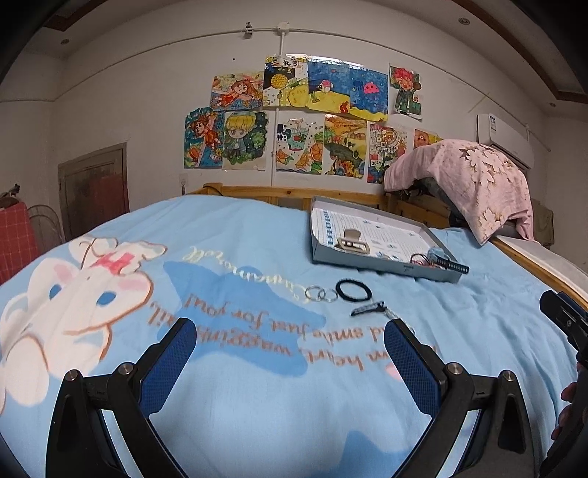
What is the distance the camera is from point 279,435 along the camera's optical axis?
128 millimetres

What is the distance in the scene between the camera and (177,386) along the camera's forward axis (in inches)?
5.75

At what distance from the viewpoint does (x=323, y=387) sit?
0.578 feet

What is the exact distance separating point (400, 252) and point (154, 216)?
1.796ft

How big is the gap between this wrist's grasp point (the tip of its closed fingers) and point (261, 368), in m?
0.09

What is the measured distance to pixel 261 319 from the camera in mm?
251

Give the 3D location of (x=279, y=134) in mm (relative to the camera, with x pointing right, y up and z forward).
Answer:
(-62, 688, 1149)

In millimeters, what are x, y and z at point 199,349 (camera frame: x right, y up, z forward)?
(-86, -87, 187)

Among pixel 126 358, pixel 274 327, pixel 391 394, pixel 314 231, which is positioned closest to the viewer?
pixel 126 358

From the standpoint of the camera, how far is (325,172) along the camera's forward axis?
124.4cm

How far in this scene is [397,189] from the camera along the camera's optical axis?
105.6 centimetres

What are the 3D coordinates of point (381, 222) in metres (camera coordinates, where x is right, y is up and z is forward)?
(0.259, 0.097, 0.605)

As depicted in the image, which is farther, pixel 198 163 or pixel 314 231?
pixel 198 163

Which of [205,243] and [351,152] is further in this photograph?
[351,152]

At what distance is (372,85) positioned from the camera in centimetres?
102.0

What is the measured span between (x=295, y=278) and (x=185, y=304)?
0.595ft

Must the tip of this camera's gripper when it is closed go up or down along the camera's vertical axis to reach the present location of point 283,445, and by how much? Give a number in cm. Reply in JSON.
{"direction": "down", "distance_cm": 10.1}

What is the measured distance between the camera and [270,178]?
4.096 feet

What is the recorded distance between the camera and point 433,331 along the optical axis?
25.4 cm

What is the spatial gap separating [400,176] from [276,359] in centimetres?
114.3

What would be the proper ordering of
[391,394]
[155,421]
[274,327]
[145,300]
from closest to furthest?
[155,421] → [391,394] → [145,300] → [274,327]

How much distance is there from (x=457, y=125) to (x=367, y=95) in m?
0.74

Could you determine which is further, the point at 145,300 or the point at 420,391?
the point at 145,300

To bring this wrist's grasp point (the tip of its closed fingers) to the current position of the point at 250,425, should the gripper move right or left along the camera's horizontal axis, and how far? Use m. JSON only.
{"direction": "left", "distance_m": 0.029}

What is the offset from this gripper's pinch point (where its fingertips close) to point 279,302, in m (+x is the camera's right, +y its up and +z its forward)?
(-0.015, -0.025, 0.161)

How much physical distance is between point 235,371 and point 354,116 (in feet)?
4.51

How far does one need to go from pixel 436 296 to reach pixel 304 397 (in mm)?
313
